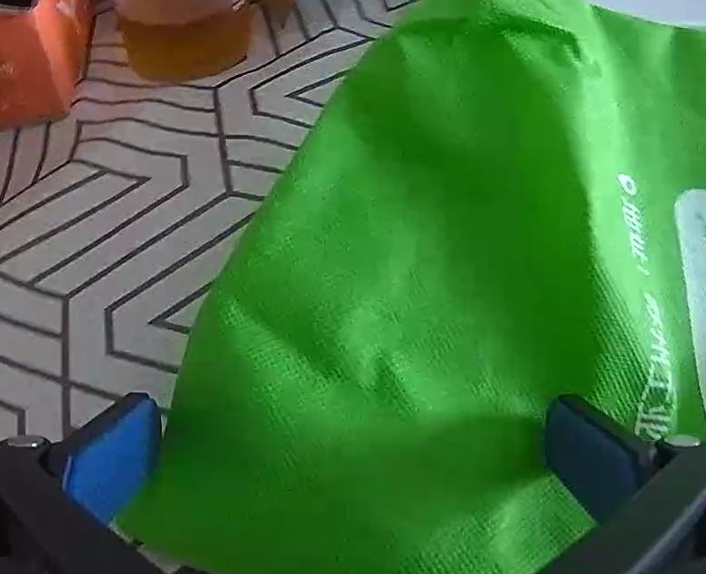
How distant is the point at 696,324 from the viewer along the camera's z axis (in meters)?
0.160

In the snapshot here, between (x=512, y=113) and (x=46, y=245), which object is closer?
(x=512, y=113)

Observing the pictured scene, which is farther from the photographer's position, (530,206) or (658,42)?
(658,42)

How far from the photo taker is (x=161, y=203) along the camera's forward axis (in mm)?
218

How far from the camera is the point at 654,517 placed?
2.97 inches

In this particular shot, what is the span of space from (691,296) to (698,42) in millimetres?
101

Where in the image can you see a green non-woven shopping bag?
(432, 231)

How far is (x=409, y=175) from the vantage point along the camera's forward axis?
0.506ft

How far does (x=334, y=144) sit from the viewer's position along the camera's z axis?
15.9cm

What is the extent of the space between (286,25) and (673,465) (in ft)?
0.827

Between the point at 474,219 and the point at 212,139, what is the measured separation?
0.122 metres

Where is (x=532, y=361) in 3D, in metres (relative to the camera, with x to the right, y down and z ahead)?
(0.040, 0.017, 0.145)

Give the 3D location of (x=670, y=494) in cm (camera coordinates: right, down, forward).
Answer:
(4.3, 2.8, 8.1)

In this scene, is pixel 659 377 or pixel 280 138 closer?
pixel 659 377

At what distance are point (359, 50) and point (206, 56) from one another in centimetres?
6.4

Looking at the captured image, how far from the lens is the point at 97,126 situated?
0.243 m

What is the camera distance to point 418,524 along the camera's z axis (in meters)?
0.131

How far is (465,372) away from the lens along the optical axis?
5.65 inches
